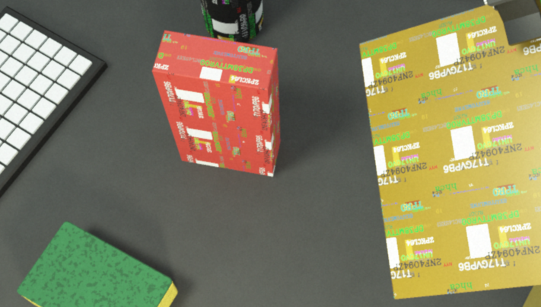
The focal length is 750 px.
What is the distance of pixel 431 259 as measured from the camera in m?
0.432

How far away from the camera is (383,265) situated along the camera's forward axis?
677mm

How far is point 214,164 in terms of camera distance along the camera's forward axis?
28.23 inches

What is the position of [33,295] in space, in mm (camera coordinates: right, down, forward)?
(-199, 119, 633)

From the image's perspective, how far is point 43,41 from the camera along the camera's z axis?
764 millimetres

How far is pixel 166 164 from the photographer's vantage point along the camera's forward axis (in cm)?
72.3

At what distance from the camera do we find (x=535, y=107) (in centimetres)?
40.6

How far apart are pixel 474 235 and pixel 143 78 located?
17.22 inches

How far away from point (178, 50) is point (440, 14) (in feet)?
1.092

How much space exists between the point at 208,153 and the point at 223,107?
10.1cm

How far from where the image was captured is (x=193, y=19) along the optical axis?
0.790m

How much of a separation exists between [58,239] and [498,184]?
1.295 feet

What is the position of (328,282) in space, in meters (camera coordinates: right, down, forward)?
(0.052, 0.115, 0.672)

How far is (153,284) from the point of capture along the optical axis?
634 mm

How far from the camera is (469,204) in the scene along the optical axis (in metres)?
0.422

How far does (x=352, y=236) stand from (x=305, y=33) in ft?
0.732

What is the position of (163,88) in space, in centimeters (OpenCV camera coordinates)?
(-8.4, -5.1, 59.1)

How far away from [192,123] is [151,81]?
0.139m
